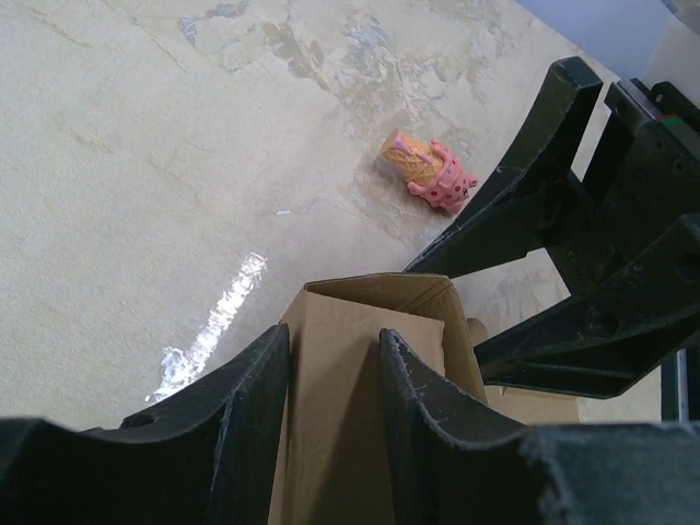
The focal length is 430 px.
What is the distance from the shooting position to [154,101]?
0.888ft

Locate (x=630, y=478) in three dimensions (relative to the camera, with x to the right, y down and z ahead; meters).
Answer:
(0.020, 0.016, 0.031)

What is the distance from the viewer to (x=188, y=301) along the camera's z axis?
230 mm

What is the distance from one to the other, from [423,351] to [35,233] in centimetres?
20.3

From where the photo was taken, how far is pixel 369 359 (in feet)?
0.48

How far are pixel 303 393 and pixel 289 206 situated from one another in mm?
166

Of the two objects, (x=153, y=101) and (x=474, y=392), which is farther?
(x=153, y=101)

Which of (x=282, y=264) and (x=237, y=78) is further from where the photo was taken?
(x=237, y=78)

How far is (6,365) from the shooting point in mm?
189

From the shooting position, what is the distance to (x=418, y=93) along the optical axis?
36.9 centimetres

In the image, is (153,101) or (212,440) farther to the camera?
(153,101)

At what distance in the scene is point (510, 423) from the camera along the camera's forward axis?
0.234 ft

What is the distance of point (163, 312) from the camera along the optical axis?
8.79 inches

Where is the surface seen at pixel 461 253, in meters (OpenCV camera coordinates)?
(0.051, -0.006, 0.209)

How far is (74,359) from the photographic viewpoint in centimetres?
20.0

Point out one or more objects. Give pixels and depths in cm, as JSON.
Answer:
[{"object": "cardboard", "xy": [421, 299], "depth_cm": 17.6}, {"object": "pink toy ice-cream cone", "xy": [426, 171], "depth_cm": 29.3}]

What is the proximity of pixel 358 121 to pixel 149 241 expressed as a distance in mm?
178

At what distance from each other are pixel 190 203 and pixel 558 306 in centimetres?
20.4
